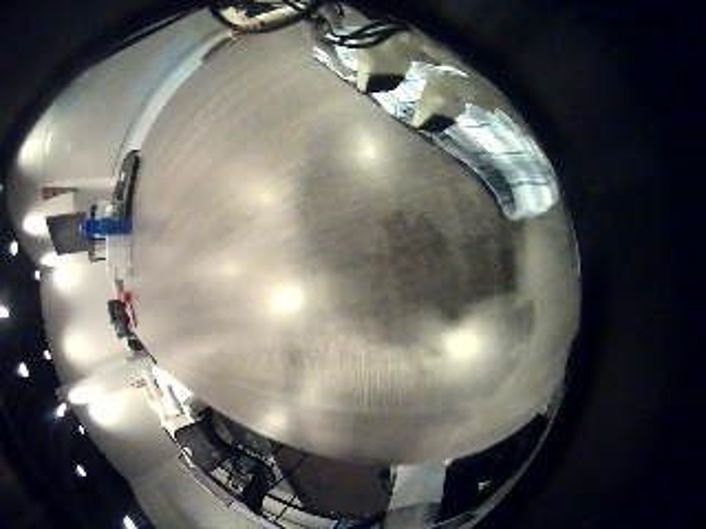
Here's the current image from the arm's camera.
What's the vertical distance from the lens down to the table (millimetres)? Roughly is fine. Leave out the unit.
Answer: 128
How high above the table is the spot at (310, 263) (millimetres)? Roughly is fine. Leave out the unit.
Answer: 0
